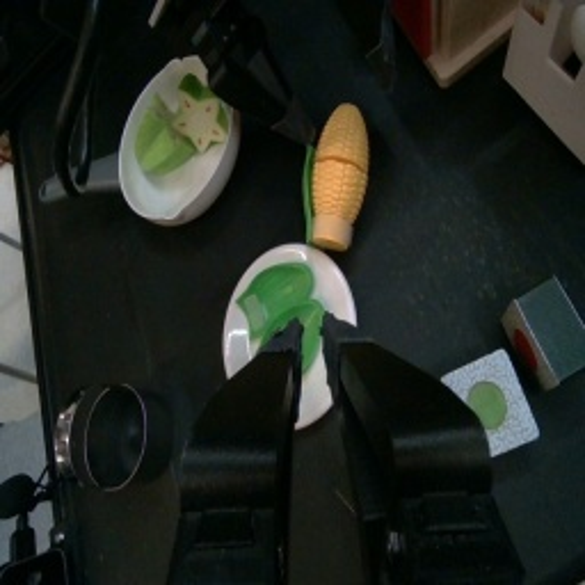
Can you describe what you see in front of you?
A dark tabletop holds several toy-like food pieces and dishes, with black gripper fingers reaching in from the bottom over a white plate with green pieces on it. Above the plate are a yellow toy corn and a white bowl with a handle, which has green pieces and a star-shaped slice in it. Small blocks sit on the right, and a dark round cup or container is on the left.
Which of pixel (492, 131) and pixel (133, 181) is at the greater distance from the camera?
pixel (133, 181)
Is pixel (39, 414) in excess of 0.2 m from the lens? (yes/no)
yes
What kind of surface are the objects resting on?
They are resting on a dark, nearly black tabletop.
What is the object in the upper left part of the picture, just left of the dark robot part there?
It is a white bowl-like pan with a grey handle.
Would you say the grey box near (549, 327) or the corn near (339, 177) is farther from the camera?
the corn
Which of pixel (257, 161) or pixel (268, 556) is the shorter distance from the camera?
pixel (268, 556)
